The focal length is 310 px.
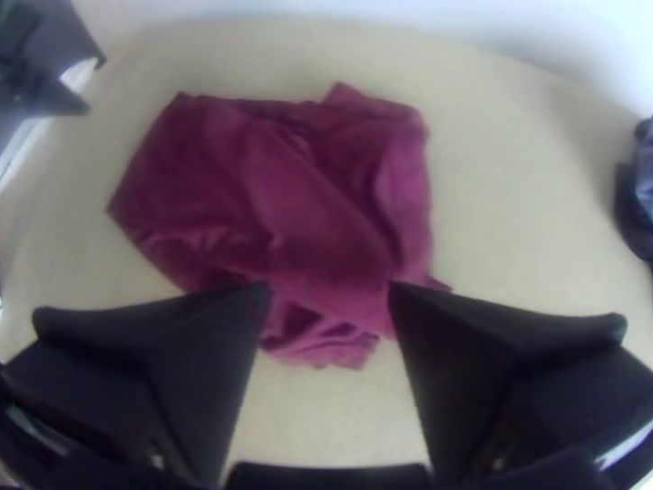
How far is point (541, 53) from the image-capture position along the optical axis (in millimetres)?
343

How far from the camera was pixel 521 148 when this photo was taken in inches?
9.66

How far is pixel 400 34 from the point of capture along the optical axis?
0.35m

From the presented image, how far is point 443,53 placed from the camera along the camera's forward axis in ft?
1.04

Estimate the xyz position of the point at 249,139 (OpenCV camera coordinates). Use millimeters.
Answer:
(-63, -85, 237)

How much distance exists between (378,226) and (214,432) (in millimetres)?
151

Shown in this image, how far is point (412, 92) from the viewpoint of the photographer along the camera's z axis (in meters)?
0.29

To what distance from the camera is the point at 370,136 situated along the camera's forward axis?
0.715 ft

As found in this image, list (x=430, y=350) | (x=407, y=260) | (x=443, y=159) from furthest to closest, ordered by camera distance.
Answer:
(x=443, y=159) → (x=407, y=260) → (x=430, y=350)

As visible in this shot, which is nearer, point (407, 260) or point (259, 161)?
point (407, 260)

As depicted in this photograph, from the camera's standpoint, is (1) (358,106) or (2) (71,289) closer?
(1) (358,106)

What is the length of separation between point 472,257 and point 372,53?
279 millimetres

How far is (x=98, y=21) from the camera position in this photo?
0.79 metres

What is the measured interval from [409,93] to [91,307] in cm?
40.7

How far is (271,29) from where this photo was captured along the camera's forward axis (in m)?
0.40

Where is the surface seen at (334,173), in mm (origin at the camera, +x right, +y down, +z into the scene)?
(5, -50, 215)

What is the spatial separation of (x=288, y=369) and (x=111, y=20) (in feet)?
4.46

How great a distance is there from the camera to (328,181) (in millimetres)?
212

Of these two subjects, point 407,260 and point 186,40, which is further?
point 186,40

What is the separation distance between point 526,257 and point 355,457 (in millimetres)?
192

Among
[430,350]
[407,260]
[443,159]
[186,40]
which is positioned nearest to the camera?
[430,350]

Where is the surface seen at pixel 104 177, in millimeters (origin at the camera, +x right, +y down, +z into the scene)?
(-292, -79, 327)

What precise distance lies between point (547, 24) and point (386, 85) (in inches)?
12.43
